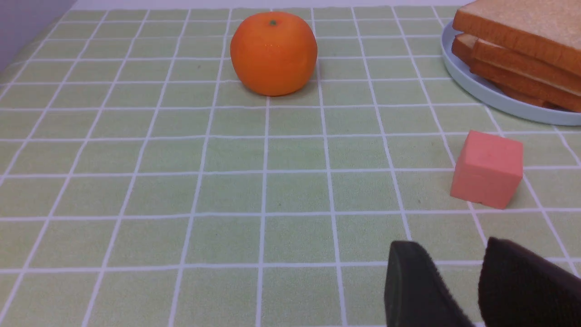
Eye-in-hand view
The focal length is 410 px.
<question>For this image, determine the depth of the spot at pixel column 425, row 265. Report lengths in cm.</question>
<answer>around 10 centimeters</answer>
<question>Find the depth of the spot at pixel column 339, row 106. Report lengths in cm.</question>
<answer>around 35 centimeters</answer>
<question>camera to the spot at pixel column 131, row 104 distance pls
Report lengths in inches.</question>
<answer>around 14 inches</answer>
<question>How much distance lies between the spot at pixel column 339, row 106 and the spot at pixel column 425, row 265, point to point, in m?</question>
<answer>around 0.26 meters</answer>
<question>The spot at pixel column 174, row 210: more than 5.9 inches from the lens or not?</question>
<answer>yes</answer>
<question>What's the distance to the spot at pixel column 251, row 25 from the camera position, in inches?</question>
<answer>around 13 inches</answer>
